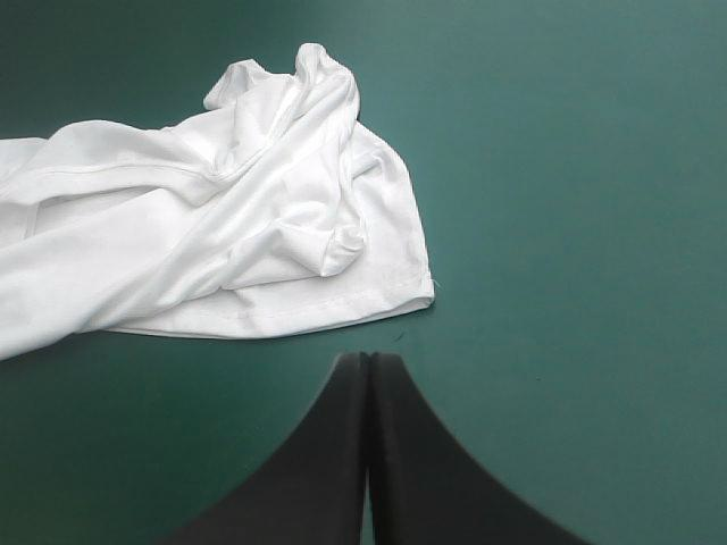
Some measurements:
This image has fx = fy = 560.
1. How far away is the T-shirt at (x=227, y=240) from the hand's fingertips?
Something like 294 mm.
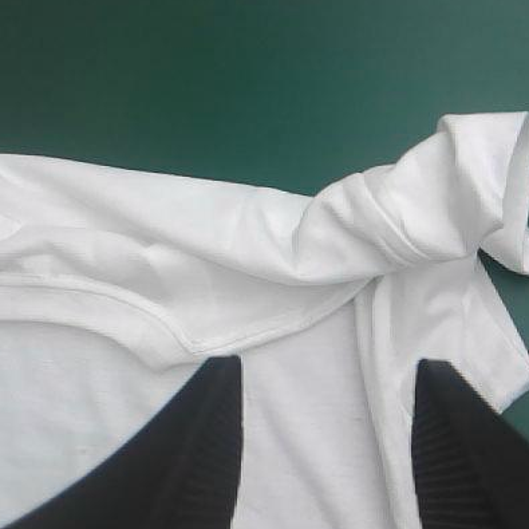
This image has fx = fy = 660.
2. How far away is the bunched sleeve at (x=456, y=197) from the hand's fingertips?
Something like 165 mm.
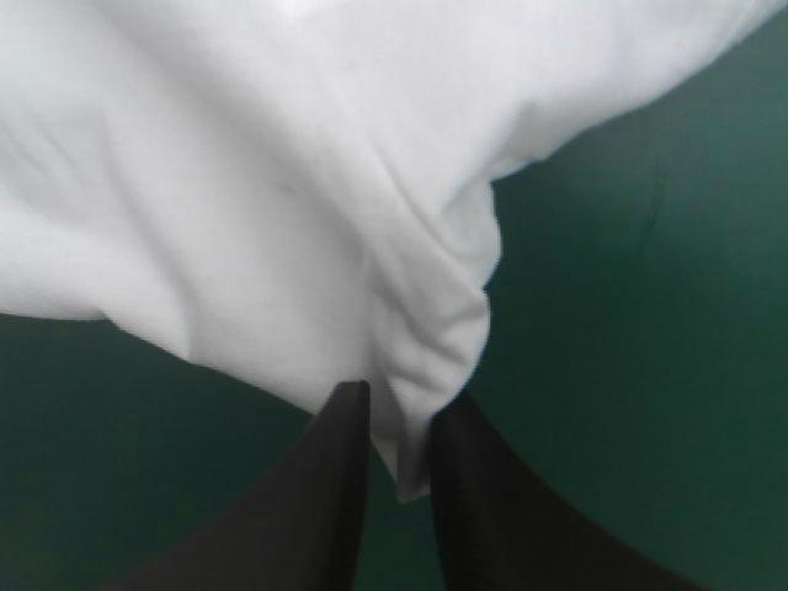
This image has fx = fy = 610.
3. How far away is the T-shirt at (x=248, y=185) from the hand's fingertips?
Something like 61 mm.
